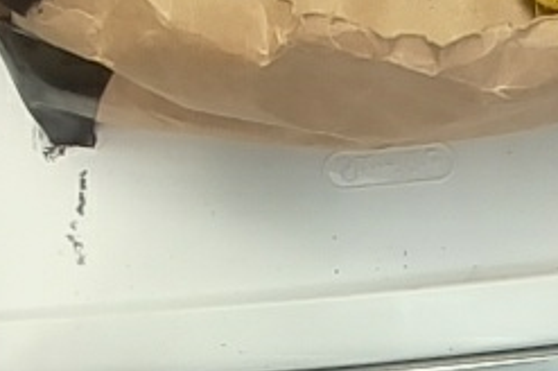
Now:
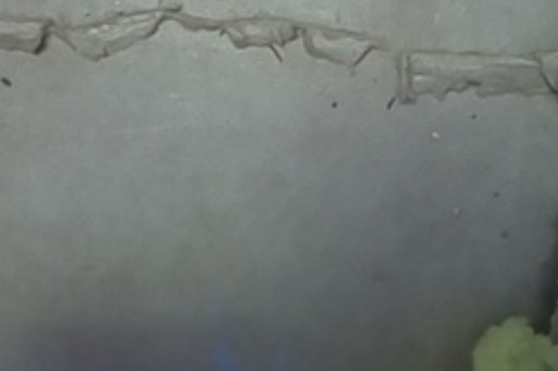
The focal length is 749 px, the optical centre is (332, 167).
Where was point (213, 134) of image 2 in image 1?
out of view
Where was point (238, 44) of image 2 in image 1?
out of view
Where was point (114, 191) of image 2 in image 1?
out of view
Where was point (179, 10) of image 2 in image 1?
out of view
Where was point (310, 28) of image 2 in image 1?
out of view
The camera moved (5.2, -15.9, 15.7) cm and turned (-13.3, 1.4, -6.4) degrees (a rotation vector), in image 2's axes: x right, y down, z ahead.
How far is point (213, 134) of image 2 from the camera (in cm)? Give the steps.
In image 1: out of view, so can't triangulate
Depth ~ 10.5 cm
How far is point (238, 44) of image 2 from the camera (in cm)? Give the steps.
In image 1: out of view, so can't triangulate
Depth ~ 10.2 cm
